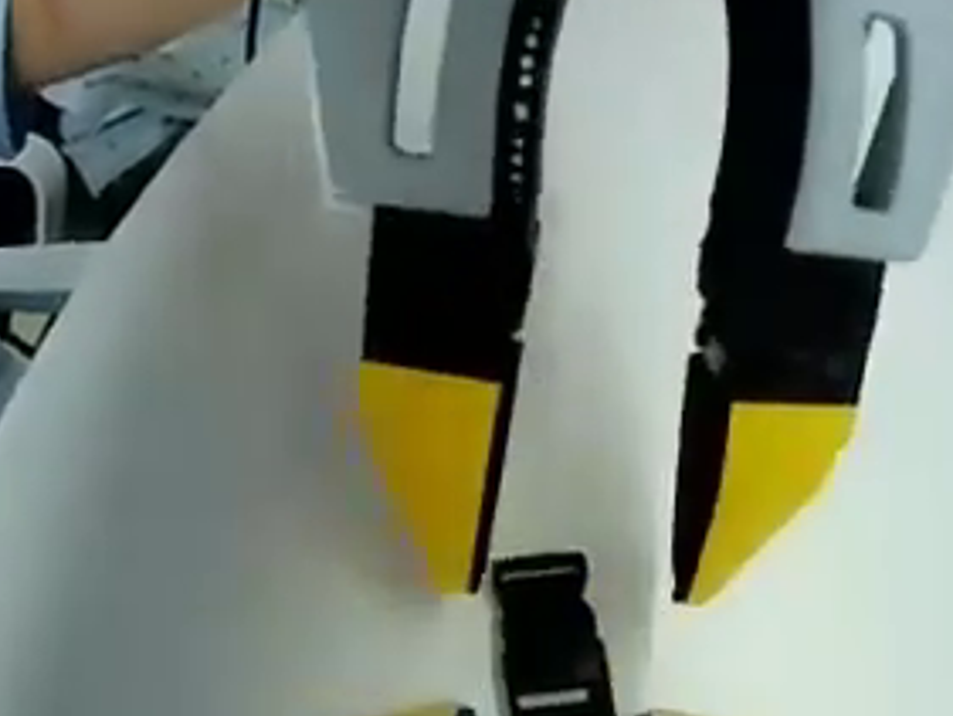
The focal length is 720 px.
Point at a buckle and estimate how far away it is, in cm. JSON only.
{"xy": [547, 653], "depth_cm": 12.7}
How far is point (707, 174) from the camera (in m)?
0.240
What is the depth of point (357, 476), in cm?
15.5
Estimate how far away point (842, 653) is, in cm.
13.9
